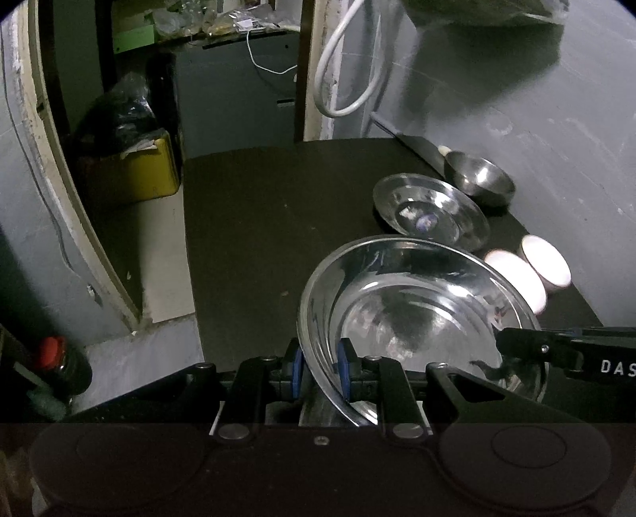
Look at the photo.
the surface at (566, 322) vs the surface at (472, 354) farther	The surface at (566, 322).
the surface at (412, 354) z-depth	0.18 m.
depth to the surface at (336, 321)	0.18 m.
